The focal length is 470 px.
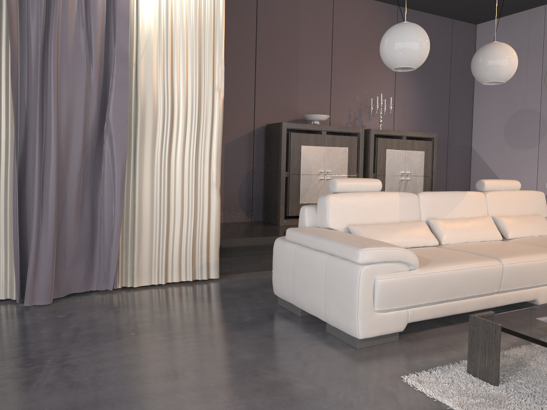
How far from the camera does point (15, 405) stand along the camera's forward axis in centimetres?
180

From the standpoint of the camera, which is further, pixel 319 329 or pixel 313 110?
pixel 313 110

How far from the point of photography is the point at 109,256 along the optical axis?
326 cm

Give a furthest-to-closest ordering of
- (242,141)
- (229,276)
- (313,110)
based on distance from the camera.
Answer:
(313,110), (242,141), (229,276)

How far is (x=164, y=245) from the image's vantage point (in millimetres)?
3553

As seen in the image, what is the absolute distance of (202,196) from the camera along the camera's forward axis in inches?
145

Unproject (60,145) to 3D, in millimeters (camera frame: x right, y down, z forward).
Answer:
(-1373, -233, 3045)

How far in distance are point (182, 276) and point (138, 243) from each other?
0.44 metres

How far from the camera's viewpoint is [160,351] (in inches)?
92.6

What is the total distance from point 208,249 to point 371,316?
1.68 meters

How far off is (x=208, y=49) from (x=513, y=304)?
290 centimetres

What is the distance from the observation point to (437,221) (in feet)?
11.2

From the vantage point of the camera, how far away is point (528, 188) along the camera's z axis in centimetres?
605

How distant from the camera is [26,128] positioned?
302 cm

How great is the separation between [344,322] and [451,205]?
158 cm

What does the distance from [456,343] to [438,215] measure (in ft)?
3.84

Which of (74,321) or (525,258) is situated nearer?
(74,321)

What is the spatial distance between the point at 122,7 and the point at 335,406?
109 inches

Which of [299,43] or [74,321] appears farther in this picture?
[299,43]

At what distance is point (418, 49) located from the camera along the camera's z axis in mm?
2847

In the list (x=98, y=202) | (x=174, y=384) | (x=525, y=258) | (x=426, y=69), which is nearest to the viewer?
(x=174, y=384)

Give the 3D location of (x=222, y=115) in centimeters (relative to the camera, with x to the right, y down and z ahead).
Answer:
(-41, -53, 376)

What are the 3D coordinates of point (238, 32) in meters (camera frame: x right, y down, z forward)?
(-0.37, -1.58, 5.02)
